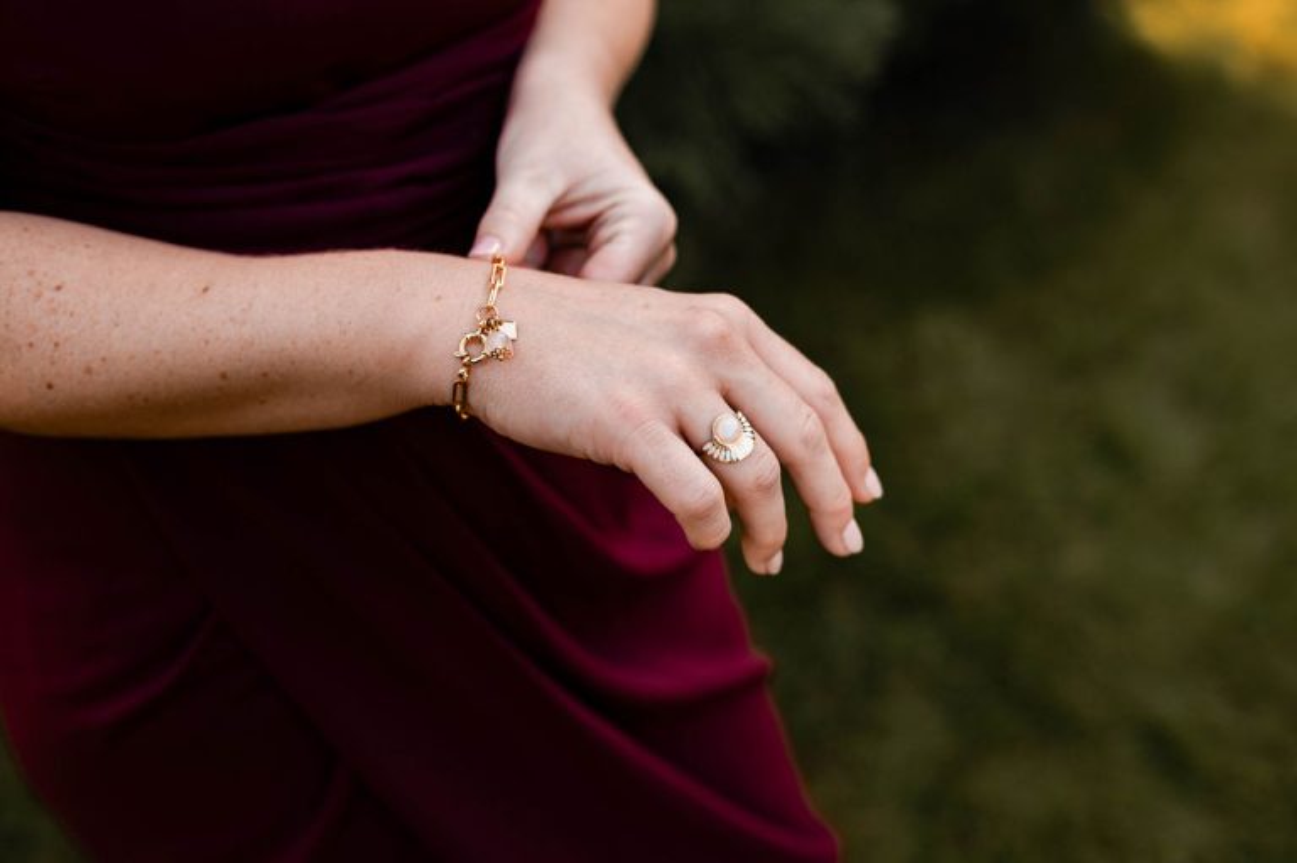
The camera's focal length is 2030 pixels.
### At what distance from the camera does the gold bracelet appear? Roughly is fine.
~706 millimetres

